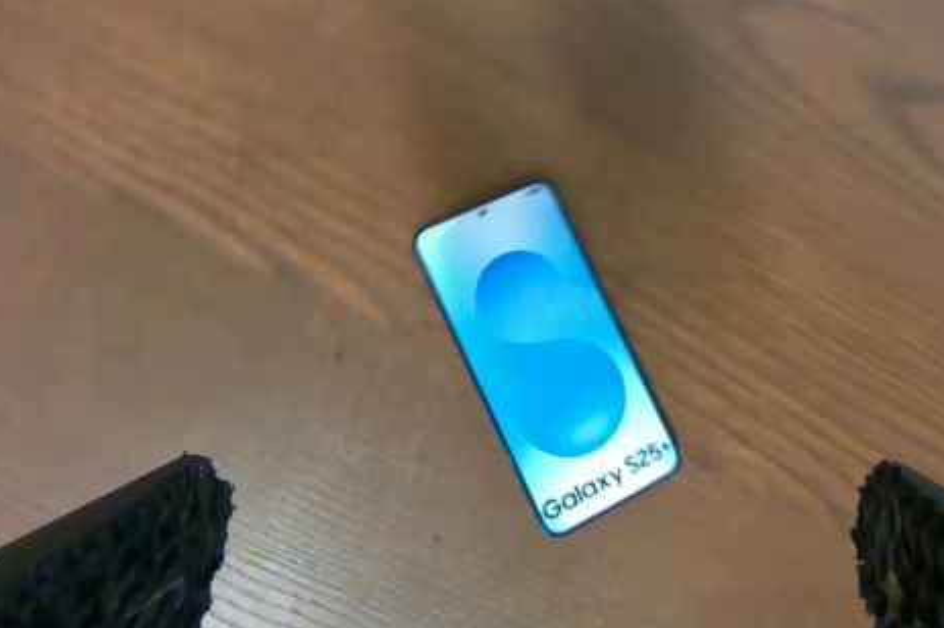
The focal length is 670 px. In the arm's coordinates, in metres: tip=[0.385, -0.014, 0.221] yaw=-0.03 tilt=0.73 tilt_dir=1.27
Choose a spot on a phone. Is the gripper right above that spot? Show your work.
Phone: at (586, 433)
Going straight down, the gripper lands at: (428, 445)
Gap right in the picture ≈ 0.074 m
Gap up in the picture ≈ 0.006 m
Picture right, in the arm's axes = (cos(yaw), sin(yaw)) = (cos(-0.03), sin(-0.03)) = (1.000, -0.030)
Picture up, in the arm's axes = (-sin(yaw), cos(yaw)) = (0.030, 1.000)
Move = gap right × picture right + gap up × picture up = 0.074 × (1.000, -0.030) + 0.006 × (0.030, 1.000) = (0.074, 0.004) m
Goal = tip + move = (0.385, -0.014) + (0.074, 0.004) = (0.459, -0.010) m
Length of the move = √(0.074² + 0.004²) = 0.074 m
Lined up (within 0.02 m)? 0.074 ≥ 0.02, so no
